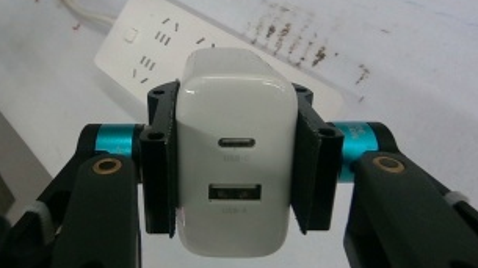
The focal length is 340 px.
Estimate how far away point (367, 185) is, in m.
0.07
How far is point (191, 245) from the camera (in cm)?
9.2
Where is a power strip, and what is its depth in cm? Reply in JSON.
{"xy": [157, 33], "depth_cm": 30.1}
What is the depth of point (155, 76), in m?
0.29
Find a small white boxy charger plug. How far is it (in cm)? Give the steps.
Location: (235, 108)
Endpoints: (179, 152), (292, 152)
Apparent span = 292 - 179 = 113 px
Real span ≈ 2.8 cm
Distance from the camera = focal length × real span / apparent span = 340 × 2.8 / 113 = 8.4 cm
